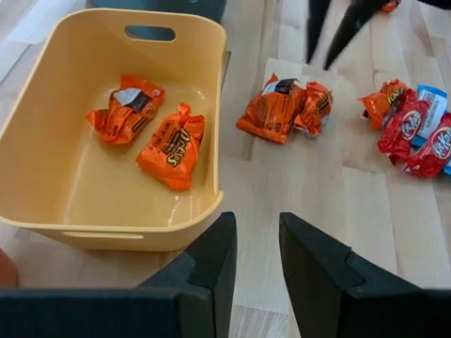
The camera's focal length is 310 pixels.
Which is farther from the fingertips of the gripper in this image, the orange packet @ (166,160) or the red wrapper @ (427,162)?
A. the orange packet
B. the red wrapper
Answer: B. the red wrapper
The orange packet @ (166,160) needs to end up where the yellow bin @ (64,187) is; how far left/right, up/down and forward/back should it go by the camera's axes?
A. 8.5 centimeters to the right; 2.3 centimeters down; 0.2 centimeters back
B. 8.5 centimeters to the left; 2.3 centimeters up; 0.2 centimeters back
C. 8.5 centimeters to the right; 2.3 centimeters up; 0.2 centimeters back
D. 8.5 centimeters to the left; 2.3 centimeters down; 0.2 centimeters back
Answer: D. 8.5 centimeters to the left; 2.3 centimeters down; 0.2 centimeters back
